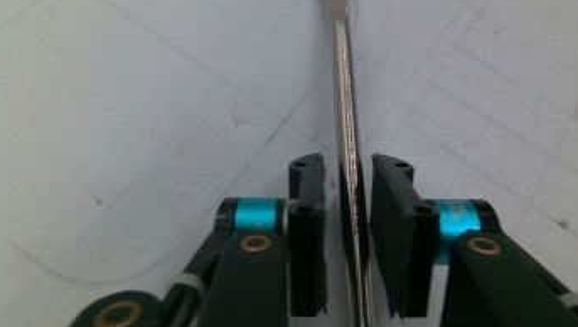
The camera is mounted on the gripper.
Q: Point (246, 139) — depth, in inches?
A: 4.7
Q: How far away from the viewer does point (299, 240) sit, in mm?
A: 71
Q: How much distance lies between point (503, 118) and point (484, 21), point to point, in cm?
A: 4.2
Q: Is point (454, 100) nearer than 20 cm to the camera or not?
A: yes
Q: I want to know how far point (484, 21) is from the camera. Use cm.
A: 13.8
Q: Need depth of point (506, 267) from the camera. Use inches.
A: 2.3
